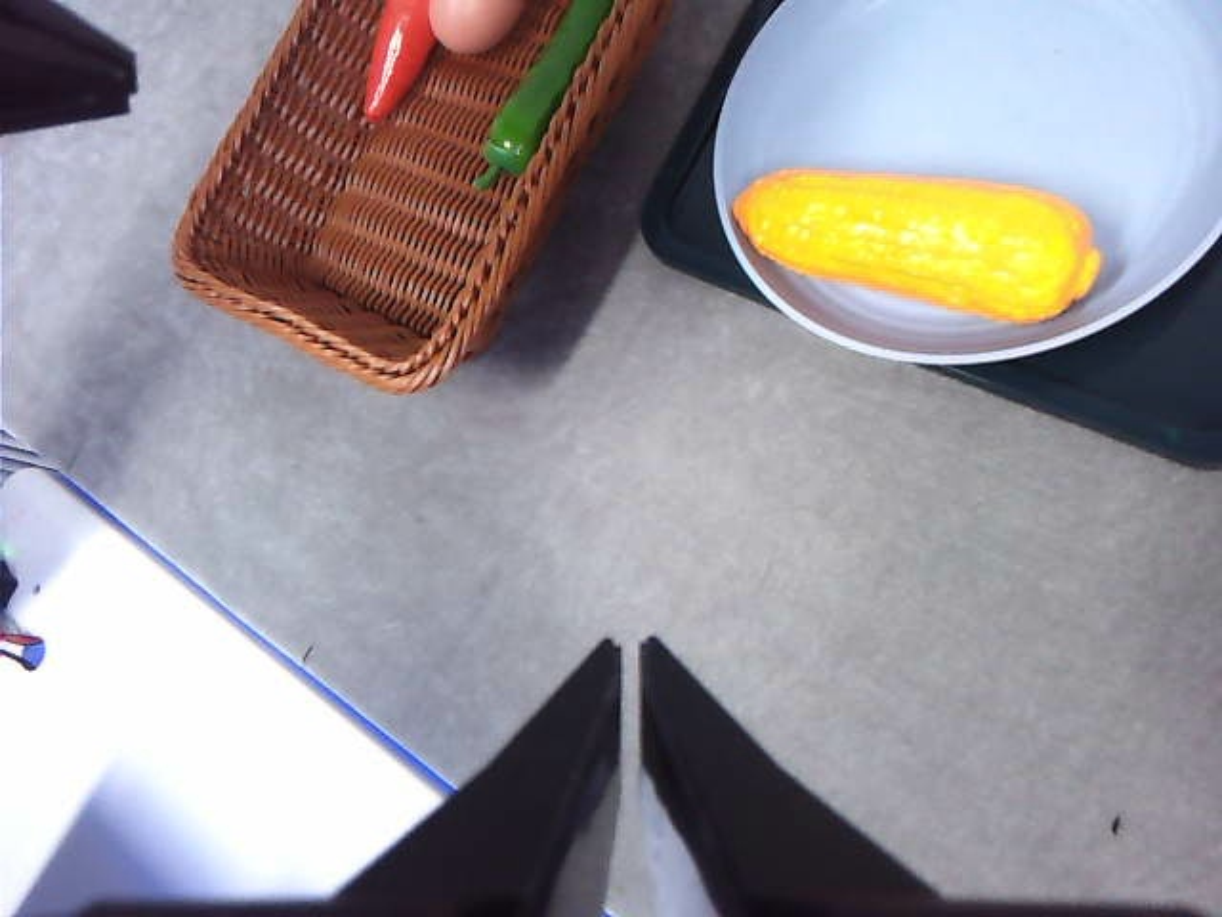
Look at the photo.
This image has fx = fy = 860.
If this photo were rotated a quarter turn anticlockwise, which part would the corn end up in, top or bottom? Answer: top
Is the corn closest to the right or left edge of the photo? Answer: right
